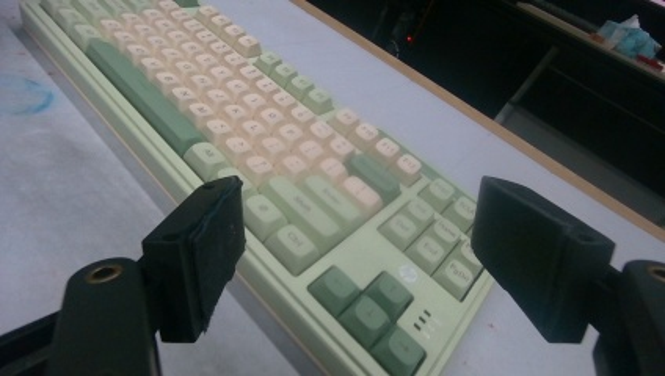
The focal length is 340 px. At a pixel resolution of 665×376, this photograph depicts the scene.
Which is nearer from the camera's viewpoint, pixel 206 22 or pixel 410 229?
pixel 410 229

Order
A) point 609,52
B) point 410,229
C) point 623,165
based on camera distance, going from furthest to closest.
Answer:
point 623,165 > point 609,52 > point 410,229

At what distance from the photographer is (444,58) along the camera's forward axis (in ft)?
5.43

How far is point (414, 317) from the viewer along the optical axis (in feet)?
0.53

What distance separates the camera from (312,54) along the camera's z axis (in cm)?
40.5

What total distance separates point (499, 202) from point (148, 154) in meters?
0.18

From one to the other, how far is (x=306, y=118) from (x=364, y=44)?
343 mm

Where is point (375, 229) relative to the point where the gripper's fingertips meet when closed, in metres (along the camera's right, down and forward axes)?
(0.016, 0.017, 0.080)

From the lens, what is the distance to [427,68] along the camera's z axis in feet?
5.74

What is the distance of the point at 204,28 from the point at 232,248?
0.26m

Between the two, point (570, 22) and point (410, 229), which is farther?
point (570, 22)

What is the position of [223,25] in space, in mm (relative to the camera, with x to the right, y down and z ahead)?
(-93, -139, 291)

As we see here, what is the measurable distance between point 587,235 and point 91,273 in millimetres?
99

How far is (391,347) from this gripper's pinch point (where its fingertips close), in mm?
67

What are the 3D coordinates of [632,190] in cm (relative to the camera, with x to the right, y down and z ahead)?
(117.7, 1.0, 132.3)

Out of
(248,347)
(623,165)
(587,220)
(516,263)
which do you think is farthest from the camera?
(623,165)

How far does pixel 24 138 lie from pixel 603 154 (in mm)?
1710

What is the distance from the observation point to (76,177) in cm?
18.2

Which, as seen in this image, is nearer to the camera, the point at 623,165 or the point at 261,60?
the point at 261,60

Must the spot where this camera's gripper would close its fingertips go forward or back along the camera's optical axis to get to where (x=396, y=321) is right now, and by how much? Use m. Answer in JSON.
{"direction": "forward", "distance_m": 0.044}

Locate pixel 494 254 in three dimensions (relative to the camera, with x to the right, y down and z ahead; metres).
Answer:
(0.044, 0.018, 0.091)

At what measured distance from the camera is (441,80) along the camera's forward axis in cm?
171.3

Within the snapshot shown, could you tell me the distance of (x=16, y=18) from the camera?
0.865 feet

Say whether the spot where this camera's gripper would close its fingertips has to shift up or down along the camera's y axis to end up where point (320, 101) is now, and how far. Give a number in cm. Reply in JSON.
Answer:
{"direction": "up", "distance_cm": 7.0}

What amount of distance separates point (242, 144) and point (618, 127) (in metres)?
1.59

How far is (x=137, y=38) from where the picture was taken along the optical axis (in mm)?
253

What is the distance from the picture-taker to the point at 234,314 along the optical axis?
15.9 centimetres
